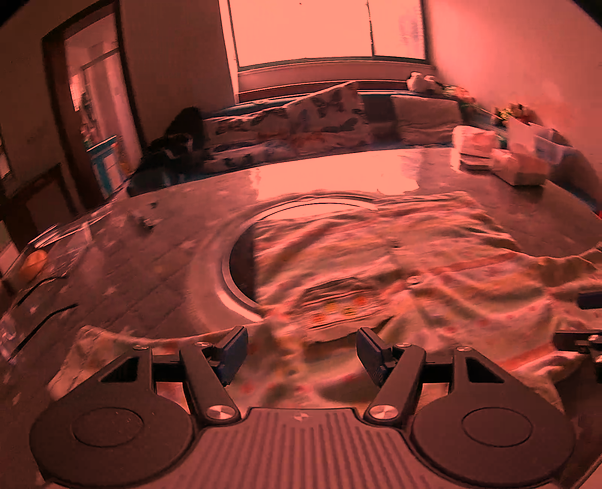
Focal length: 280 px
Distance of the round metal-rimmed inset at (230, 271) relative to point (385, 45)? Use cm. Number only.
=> 315.3
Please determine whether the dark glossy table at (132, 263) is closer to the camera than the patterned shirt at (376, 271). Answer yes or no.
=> No.
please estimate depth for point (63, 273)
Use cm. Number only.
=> 34.2
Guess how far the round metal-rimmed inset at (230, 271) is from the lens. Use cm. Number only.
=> 29.8
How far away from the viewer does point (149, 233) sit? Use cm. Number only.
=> 39.6
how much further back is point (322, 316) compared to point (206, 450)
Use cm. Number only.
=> 18.5
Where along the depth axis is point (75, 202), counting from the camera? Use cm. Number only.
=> 195.9
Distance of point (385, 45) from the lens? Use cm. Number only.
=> 218.9
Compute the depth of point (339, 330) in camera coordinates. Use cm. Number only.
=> 21.7
